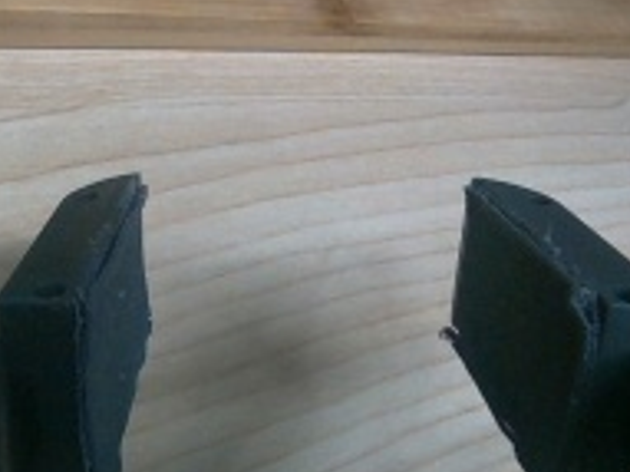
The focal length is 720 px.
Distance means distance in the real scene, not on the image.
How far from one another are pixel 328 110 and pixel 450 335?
2.45 inches

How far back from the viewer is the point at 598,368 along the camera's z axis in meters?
0.076

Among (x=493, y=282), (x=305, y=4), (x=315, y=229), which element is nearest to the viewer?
(x=493, y=282)

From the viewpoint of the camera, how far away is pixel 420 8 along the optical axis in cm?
18.5

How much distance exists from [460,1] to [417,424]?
0.387 feet

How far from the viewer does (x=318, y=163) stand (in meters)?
0.153

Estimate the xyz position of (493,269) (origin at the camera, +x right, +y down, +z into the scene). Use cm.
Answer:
(2.3, 0.4, 9.5)

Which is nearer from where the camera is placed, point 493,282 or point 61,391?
point 61,391

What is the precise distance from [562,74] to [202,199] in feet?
0.422

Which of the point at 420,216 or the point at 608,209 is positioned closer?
the point at 420,216

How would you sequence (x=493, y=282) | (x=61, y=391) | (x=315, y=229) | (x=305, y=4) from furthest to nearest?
(x=305, y=4)
(x=315, y=229)
(x=493, y=282)
(x=61, y=391)

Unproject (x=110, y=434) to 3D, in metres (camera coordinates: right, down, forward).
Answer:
(-0.023, 0.022, 0.077)

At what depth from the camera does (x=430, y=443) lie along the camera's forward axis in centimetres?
12.6

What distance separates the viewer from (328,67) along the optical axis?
172mm

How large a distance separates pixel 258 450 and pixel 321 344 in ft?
0.077

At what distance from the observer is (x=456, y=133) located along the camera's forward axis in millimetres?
178

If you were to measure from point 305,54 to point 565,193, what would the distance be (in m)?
0.072

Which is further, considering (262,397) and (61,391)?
(262,397)

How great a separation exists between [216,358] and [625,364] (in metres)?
0.063

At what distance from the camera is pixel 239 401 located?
0.378ft

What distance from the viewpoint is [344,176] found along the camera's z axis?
15.4cm

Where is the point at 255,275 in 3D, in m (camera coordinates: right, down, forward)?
(-0.011, 0.007, 0.130)

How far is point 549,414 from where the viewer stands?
8.3 centimetres
